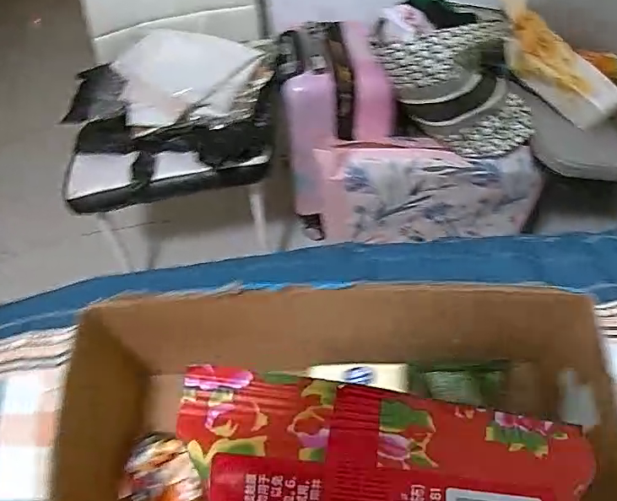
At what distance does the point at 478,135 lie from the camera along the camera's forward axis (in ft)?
3.345

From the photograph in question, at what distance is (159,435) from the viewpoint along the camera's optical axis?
1.068ft

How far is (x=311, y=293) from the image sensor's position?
12.29 inches

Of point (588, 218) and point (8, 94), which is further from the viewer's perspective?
point (8, 94)

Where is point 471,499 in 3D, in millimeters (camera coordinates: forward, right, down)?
(67, 24, 37)

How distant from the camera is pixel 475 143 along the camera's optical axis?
1.028 metres

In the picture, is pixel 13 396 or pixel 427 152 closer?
pixel 13 396

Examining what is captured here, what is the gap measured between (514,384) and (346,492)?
0.340 metres

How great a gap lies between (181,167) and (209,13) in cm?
40.1

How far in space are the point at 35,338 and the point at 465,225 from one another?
99.8cm

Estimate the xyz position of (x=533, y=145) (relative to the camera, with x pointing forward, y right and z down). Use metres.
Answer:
(1.006, 0.455, -0.242)

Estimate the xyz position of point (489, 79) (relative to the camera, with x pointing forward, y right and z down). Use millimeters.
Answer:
(994, 353, -373)

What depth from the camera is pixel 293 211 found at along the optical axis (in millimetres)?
1389

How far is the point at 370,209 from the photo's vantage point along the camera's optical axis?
1131mm

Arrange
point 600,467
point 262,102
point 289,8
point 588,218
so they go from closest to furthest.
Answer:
point 600,467, point 262,102, point 289,8, point 588,218

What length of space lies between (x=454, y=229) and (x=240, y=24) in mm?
698

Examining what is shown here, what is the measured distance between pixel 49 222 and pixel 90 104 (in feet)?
2.085

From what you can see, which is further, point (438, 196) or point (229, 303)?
point (438, 196)

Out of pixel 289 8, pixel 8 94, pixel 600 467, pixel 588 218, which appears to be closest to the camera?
pixel 600 467

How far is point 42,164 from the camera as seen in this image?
1681 millimetres

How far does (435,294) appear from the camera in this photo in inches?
12.25

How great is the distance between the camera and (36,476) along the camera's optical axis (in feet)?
1.128

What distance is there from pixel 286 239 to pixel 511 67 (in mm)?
706
